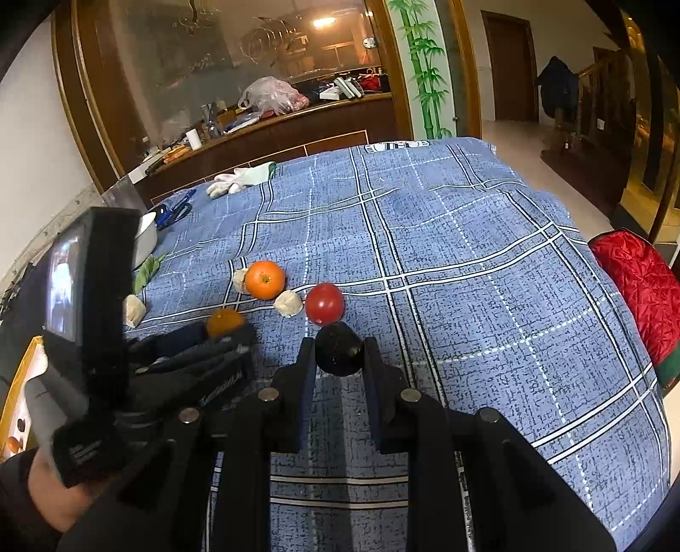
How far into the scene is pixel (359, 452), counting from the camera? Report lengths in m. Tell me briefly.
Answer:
About 0.125 m from the camera.
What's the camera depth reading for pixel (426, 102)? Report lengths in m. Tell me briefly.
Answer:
Looks like 0.756 m.
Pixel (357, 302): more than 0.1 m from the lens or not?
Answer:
Yes.
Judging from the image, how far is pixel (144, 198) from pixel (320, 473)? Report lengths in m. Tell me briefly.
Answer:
I'd say 1.255 m.
